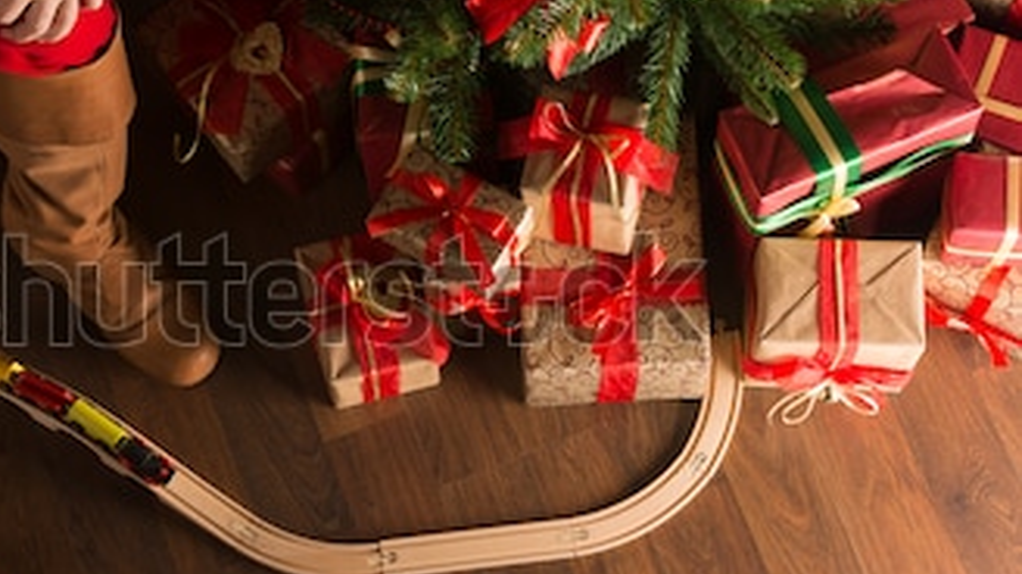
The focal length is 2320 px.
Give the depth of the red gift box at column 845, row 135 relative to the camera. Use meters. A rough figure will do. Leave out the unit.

2.3

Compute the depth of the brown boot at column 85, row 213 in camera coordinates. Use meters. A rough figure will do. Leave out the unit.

2.3

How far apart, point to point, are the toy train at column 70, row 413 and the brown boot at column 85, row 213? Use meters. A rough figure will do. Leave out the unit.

0.3

